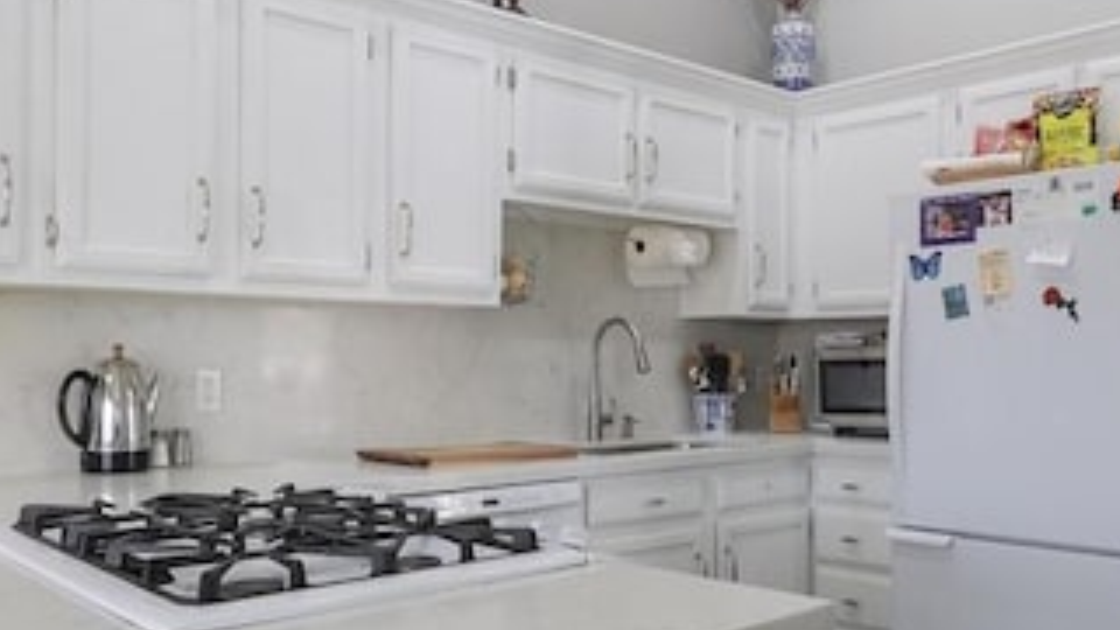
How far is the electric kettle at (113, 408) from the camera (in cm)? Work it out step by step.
Edge pixels: (114, 345), (114, 473)
True size: about 30.0 cm
Size in pixels = 473 - 345 = 128 px
Focal length: about 1100 px
Distance = focal length * true size / size in pixels = 1100 * 30.0 / 128 = 257.8 cm
